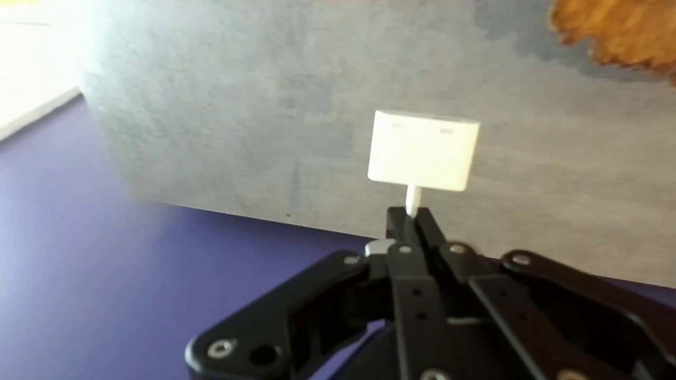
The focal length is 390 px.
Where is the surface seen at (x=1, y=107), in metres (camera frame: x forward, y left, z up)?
(0.672, 0.586, 0.146)

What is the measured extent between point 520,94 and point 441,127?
161 mm

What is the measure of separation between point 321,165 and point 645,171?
24.0 cm

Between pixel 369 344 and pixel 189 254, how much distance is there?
1.199ft

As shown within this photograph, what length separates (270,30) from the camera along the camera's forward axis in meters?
0.270

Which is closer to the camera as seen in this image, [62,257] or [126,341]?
[126,341]

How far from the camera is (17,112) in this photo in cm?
65.2

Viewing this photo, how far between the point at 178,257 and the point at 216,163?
12.0 cm

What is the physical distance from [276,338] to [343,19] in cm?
22.2

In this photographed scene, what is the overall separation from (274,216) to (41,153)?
0.432m

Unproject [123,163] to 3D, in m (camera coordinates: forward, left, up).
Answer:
(0.388, 0.217, 0.028)

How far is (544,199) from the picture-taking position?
30.6 cm

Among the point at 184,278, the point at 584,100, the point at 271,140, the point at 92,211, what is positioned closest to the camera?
the point at 584,100

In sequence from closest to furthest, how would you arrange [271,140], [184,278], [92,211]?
[271,140] < [184,278] < [92,211]

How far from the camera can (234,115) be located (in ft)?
1.059

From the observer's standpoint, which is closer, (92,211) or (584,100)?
(584,100)

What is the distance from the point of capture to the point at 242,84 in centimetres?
30.2

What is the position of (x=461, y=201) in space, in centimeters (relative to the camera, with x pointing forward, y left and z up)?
(32.5, -10.2, -0.8)

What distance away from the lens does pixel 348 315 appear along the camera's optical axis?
0.404 feet

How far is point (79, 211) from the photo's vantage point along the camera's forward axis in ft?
1.528

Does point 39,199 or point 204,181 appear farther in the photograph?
point 39,199

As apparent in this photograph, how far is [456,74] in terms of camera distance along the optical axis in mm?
261

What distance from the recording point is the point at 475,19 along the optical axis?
0.776ft
